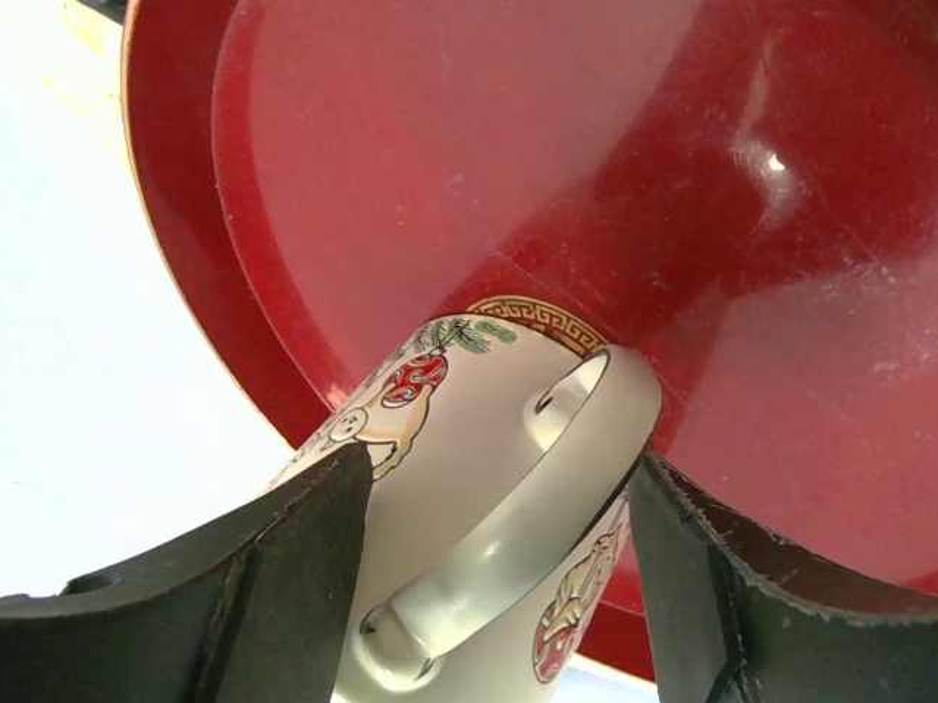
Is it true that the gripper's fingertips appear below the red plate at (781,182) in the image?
Yes.
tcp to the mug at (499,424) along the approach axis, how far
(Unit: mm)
8 mm.
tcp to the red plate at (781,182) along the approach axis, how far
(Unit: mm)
32 mm.
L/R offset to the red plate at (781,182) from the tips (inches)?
2.3 in to the right.
